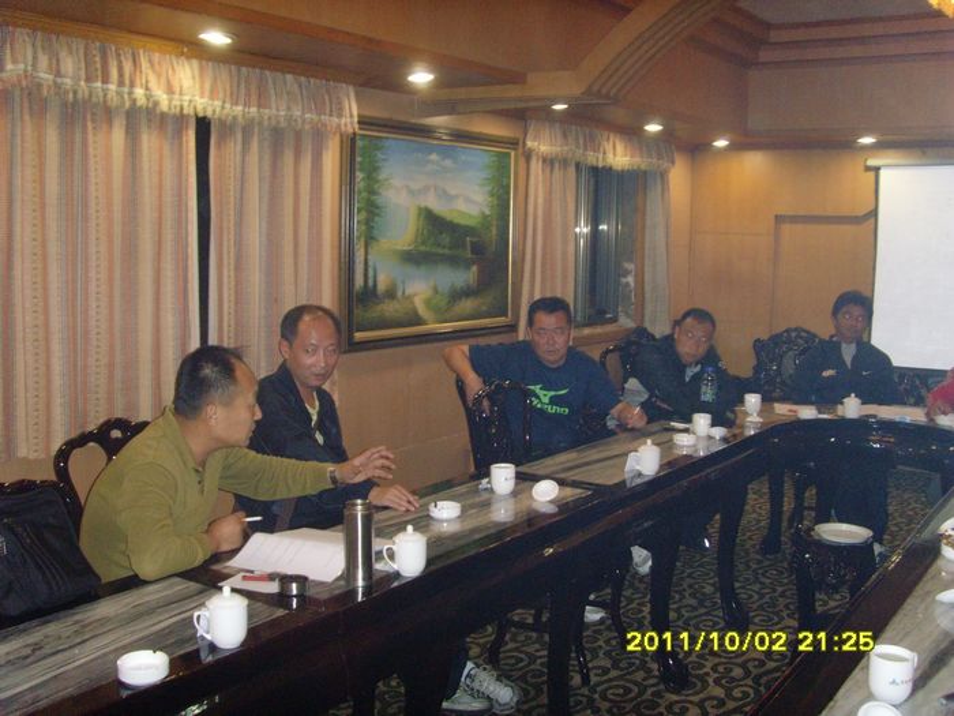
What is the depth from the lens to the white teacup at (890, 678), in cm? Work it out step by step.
Edges: (893, 644), (893, 705)
Physical size across the line of sight ≈ 10.1 cm
Size in pixels = 705 - 644 = 61 px
Focal length ≈ 1070 px
Distance = focal length * physical size / size in pixels = 1070 * 10.1 / 61 = 177.2 cm
